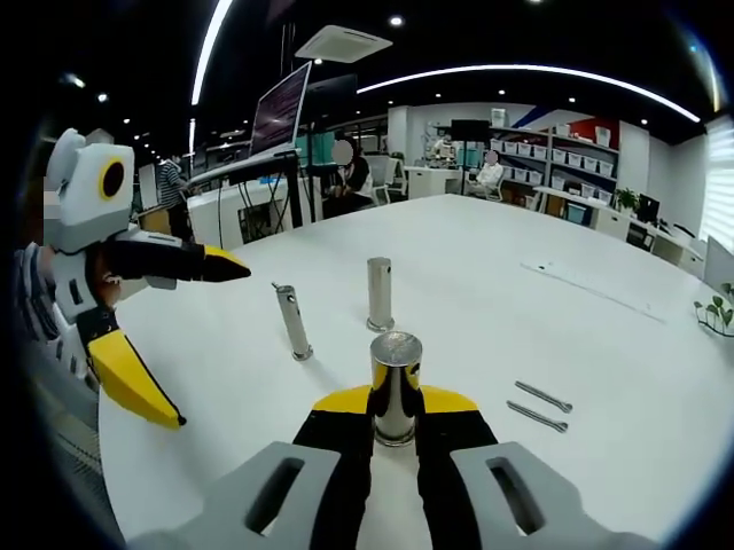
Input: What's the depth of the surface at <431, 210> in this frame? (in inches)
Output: roughly 26.5 in
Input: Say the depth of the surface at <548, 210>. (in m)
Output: roughly 3.640 m
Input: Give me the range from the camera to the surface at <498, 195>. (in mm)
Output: roughly 3579 mm
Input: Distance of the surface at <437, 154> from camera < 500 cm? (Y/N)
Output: Y
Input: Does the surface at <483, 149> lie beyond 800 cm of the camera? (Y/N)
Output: N
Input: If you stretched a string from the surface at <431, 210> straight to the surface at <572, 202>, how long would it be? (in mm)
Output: roughly 4356 mm
